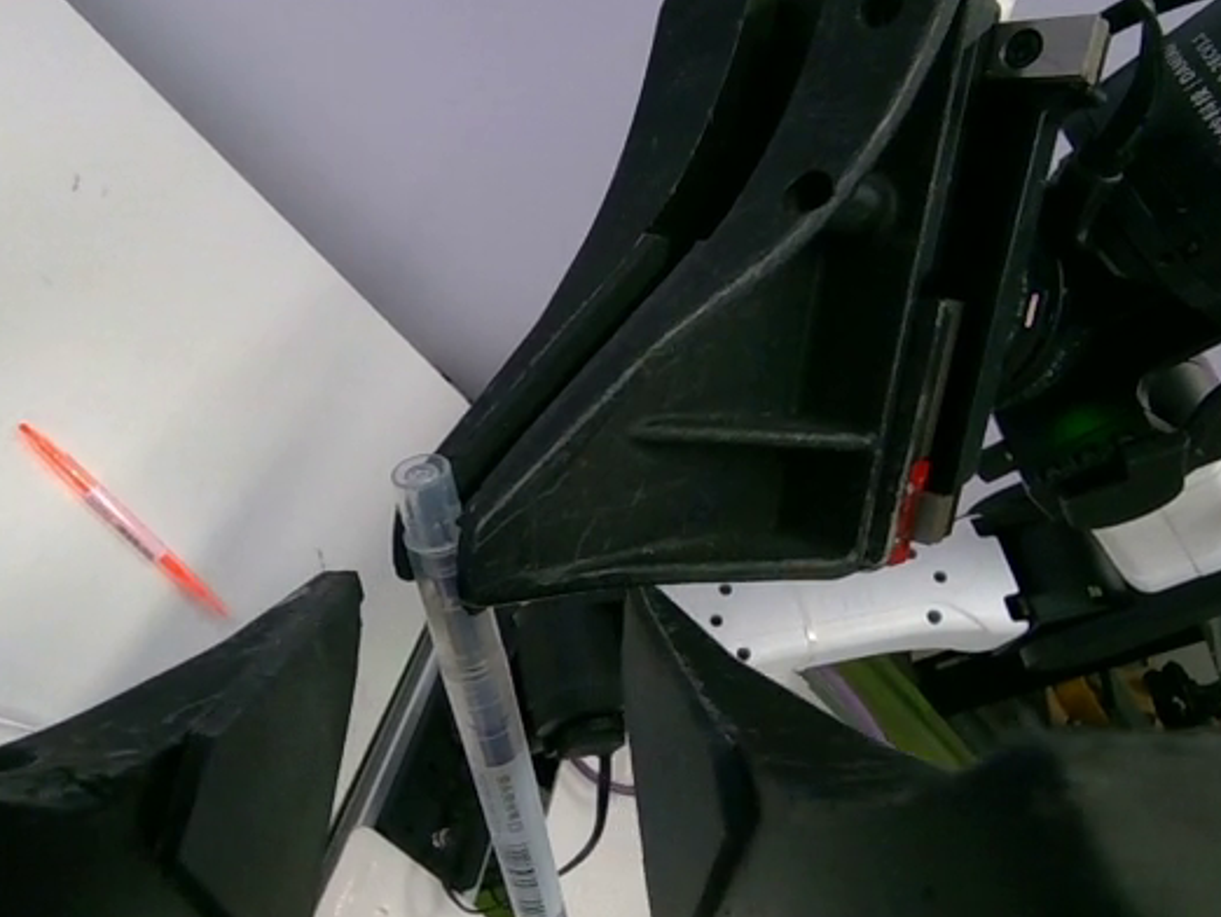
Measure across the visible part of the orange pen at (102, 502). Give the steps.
True span ≈ 13.6 cm
Edge pixels: (20, 423), (217, 613)
Span in pixels = √((217 − 20)² + (613 − 423)²) = 274 px
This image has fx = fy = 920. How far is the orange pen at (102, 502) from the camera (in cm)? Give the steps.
Distance = focal length × true span / span in pixels = 920 × 13.6 / 274 = 45.7 cm
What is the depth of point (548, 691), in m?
0.479
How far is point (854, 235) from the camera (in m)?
0.155
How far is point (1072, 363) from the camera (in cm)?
24.4
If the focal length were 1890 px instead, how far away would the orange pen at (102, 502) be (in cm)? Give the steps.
Distance = focal length × true span / span in pixels = 1890 × 13.6 / 274 = 93.8 cm
